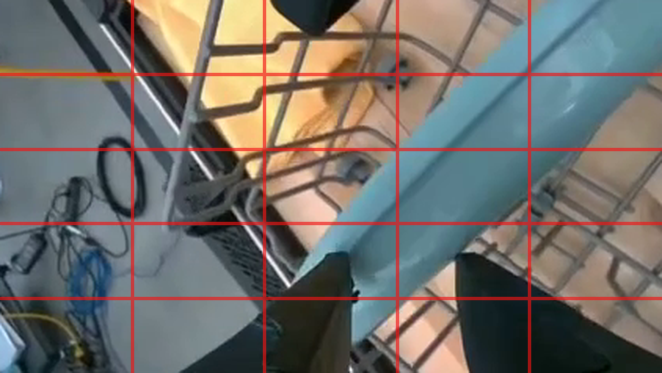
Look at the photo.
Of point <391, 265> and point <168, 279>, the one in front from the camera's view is point <391, 265>.
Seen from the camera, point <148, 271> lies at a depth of 206.9 centimetres.
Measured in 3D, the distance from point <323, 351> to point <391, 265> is 4.3 centimetres.
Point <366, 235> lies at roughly 10.5 centimetres from the camera.
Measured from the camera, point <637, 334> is 29.6 centimetres away.
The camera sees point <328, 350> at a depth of 7.0 centimetres.
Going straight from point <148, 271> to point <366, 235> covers 212.1 centimetres.
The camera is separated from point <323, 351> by 6.6 centimetres.
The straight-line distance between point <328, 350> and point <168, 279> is 204.2 centimetres.
